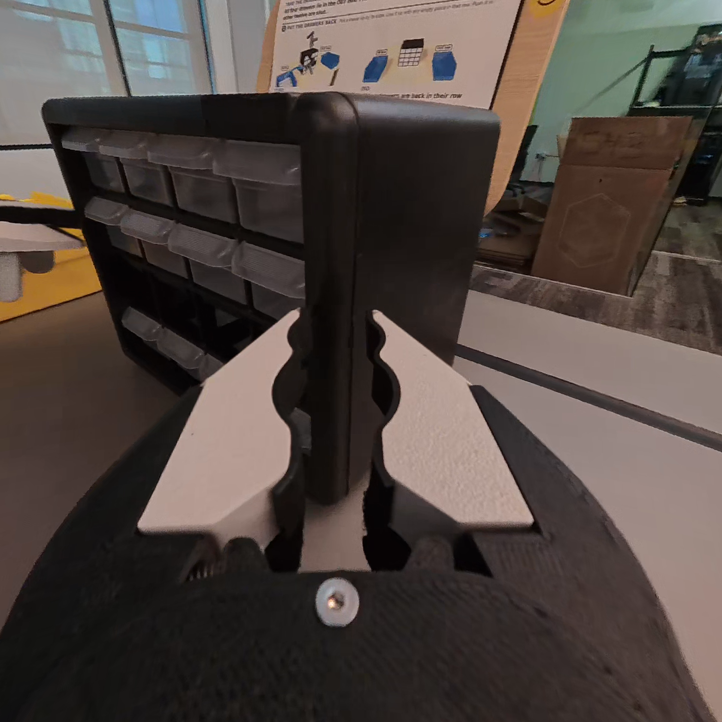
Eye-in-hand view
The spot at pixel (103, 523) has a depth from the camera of 6 cm.
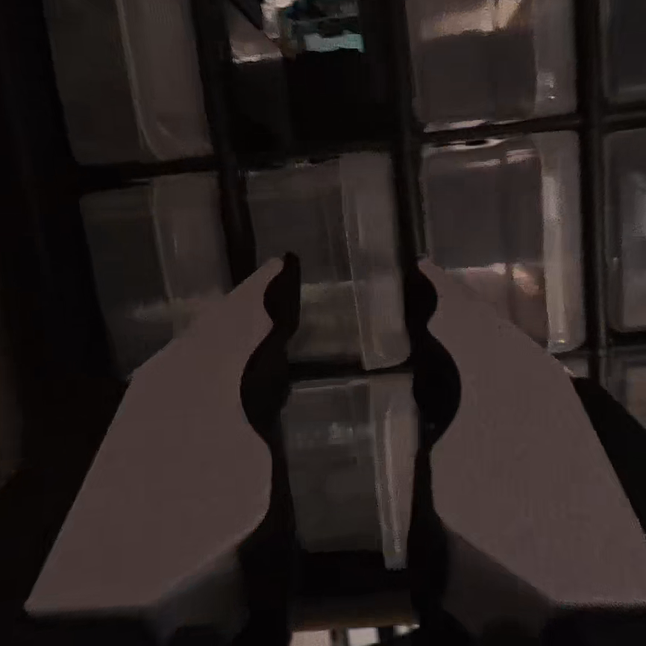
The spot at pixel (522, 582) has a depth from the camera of 6 cm.
